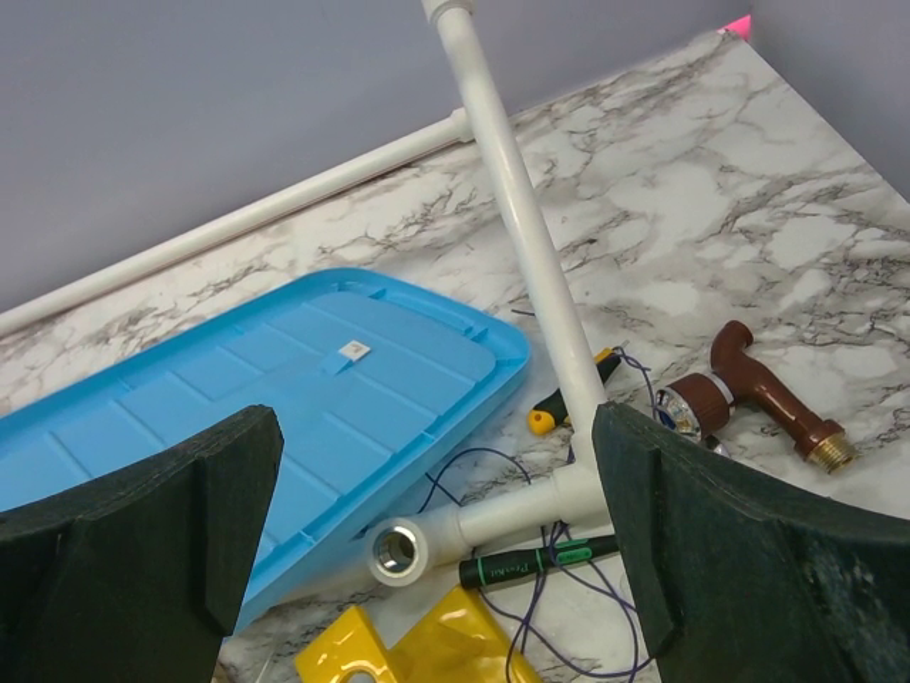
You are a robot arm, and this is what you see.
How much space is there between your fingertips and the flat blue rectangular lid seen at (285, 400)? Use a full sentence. Measured from the fingertips, the flat blue rectangular lid seen at (285, 400) is 9.9 in away.
